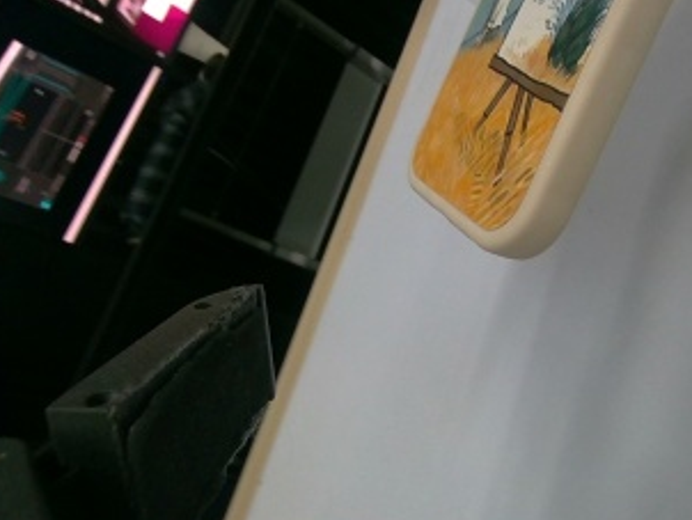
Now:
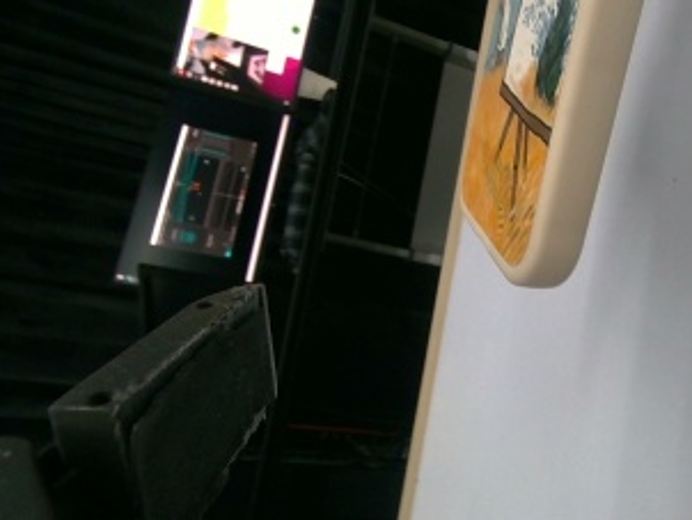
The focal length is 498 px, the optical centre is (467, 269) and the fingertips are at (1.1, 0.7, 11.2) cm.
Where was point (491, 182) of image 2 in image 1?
[466, 150]
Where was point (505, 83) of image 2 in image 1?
[499, 56]
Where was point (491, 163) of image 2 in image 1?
[468, 133]
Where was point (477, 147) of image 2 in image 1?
[445, 119]
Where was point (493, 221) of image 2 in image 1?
[465, 187]
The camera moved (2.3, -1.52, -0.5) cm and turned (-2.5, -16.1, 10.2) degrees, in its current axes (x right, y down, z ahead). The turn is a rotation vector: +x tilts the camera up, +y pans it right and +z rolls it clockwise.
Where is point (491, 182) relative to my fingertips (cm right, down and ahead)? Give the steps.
Match in image 1: (466, 150)
Lens distortion: small
Corrected for the turn = (466, 150) rotated by (2.5, 16.1, -10.2) degrees = (585, 112)
Parallax in x = 585 − 491 = 94 px
Pixels from centre = 585 − 467 = 118 px
Depth = (focal length × move right − pixels from centre × move ahead) / parallax = (498 × 2.3 − 118 × (-0.5)) / 94 = (1145.4 − (-59)) / 94 = 1204.4 / 94 = 12.8 cm
Right of the camera = (x − centre x) × depth / focal length = (491 − 467) × 12.8 / 498 = 0.6 cm
Down from the camera = (y − centre y) × depth / focal length = (182 − 269) × 12.8 / 498 = -2.2 cm
Offset = (right, down, depth) − fingertips = (0.6, -2.2, 12.8) − (1.1, 0.7, 11.2) = (-0.5, -2.9, 1.6) cm
Between the fingers? no
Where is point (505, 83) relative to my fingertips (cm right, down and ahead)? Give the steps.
Match in image 1: (499, 56)
Lens distortion: small
Corrected for the turn = (499, 56) rotated by (2.5, 16.1, -10.2) degrees = (603, 3)
Parallax in x = 603 − 505 = 98 px
Pixels from centre = 603 − 467 = 136 px
Depth = (focal length × move right − pixels from centre × move ahead) / parallax = (498 × 2.3 − 136 × (-0.5)) / 98 = (1145.4 − (-68)) / 98 = 1213.4 / 98 = 12.4 cm
Right of the camera = (x − centre x) × depth / focal length = (505 − 467) × 12.4 / 498 = 0.9 cm
Down from the camera = (y − centre y) × depth / focal length = (83 − 269) × 12.4 / 498 = -4.6 cm
Offset = (right, down, depth) − fingertips = (0.9, -4.6, 12.4) − (1.1, 0.7, 11.2) = (-0.2, -5.3, 1.2) cm
Between the fingers? no
